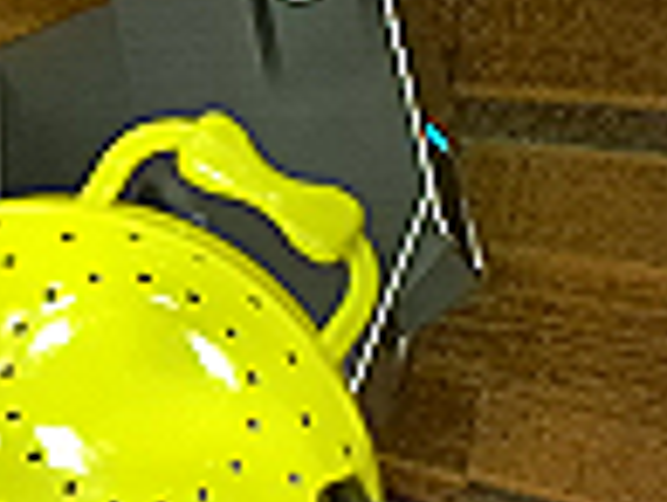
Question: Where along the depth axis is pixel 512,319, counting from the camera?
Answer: 28.3 inches.

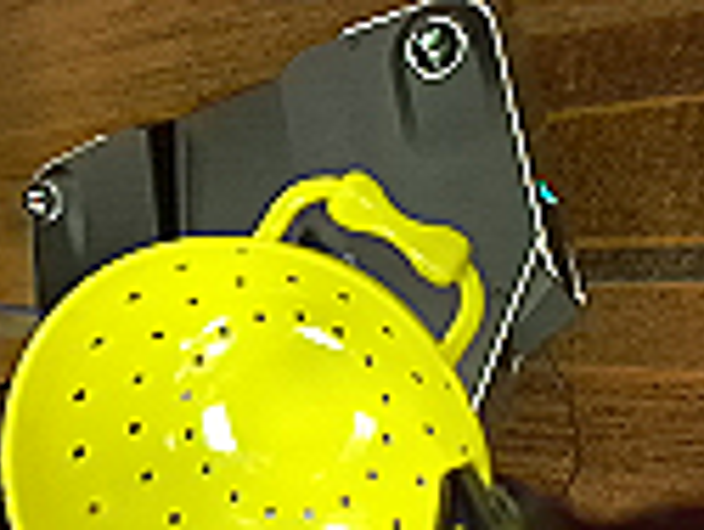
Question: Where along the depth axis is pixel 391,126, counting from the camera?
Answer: 18.8 inches.

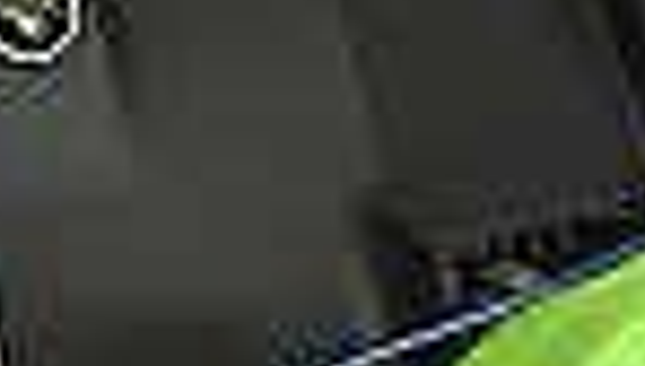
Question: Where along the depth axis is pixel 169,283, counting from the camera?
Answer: 15.7 inches.

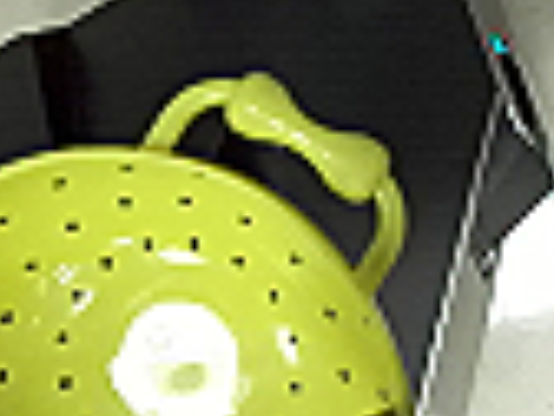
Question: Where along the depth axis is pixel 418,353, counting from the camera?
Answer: 16.7 inches.

